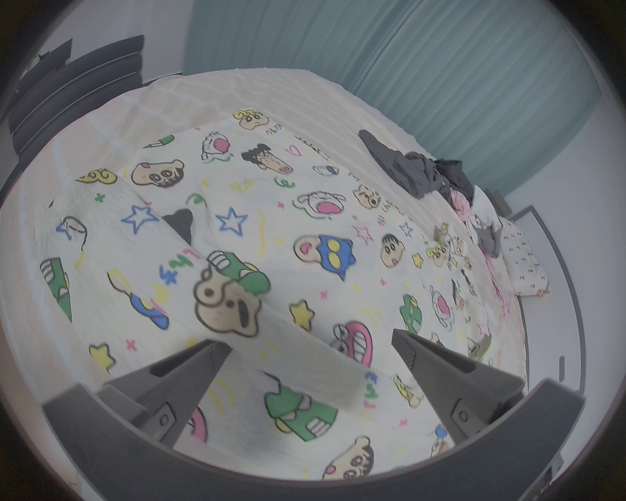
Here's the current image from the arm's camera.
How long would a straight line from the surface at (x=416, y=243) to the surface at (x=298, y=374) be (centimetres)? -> roughly 24 cm
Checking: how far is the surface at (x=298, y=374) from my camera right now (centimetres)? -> It's 8 cm away.
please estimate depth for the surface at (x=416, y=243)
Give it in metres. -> About 0.23 m from the camera.
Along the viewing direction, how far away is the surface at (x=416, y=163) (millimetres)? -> Roughly 353 mm.
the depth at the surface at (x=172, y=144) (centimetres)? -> I'd estimate 13 cm.
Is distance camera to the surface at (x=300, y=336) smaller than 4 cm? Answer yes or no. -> no
